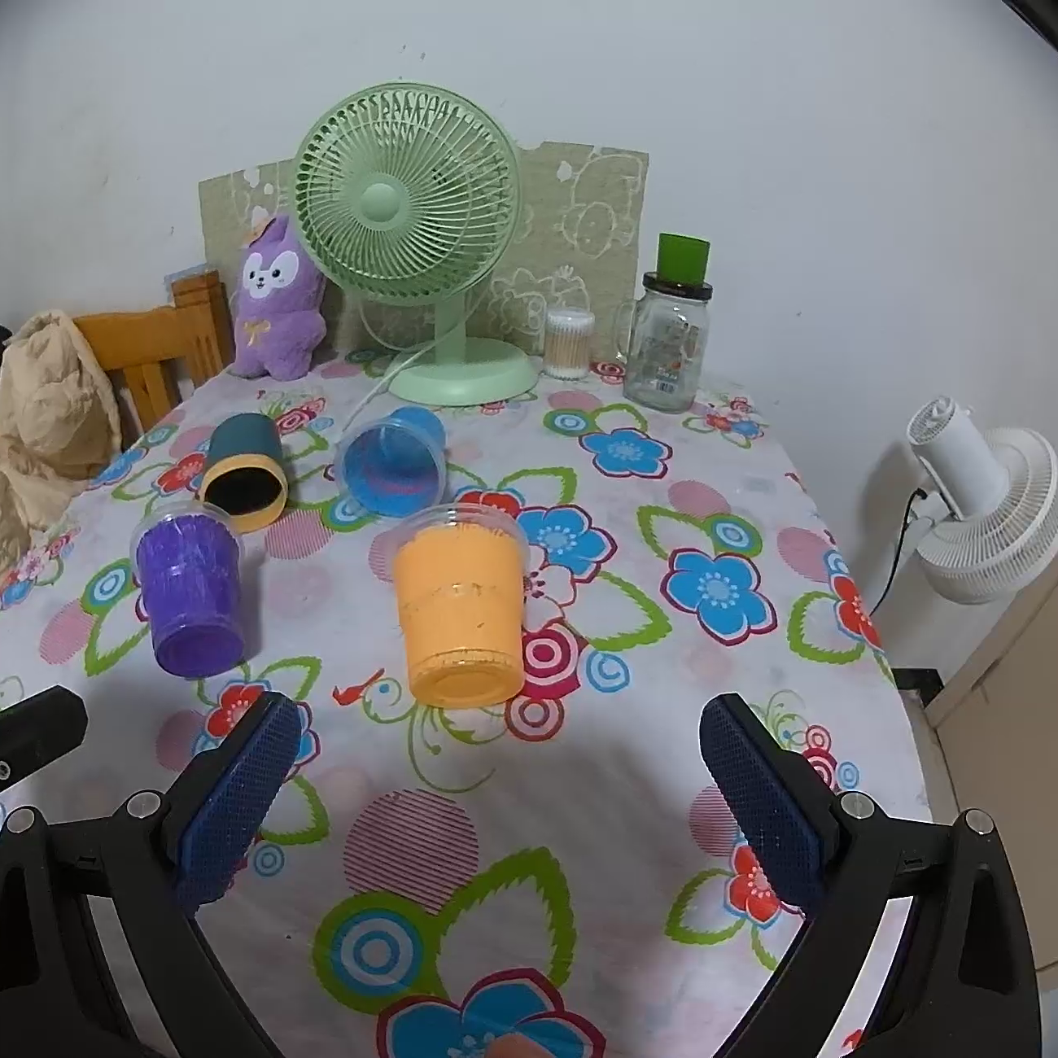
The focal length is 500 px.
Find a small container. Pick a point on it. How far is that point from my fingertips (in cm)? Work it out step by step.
Where the fingertips would meet: pixel (503, 694), depth ≈ 12.9 cm
Small container: pixel (460, 556), depth ≈ 22.9 cm
Ahead = object depth - fingertip depth = 22.9 - 12.9 = 10.0 cm
Right of the fingertips ≈ -1.9 cm
Down from the fingertips ≈ -3.7 cm
Total distance = sqrt(ahead^2 + right^2 + down^2) = sqrt(10.0^2 + (-1.9)^2 + (-3.7)^2) = 10.8 cm
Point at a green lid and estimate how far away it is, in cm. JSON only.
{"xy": [681, 255], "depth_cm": 39.5}
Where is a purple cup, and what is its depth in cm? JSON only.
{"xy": [184, 548], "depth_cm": 23.3}
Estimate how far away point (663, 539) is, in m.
0.340
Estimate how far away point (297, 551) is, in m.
0.324
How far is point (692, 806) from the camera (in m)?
0.199
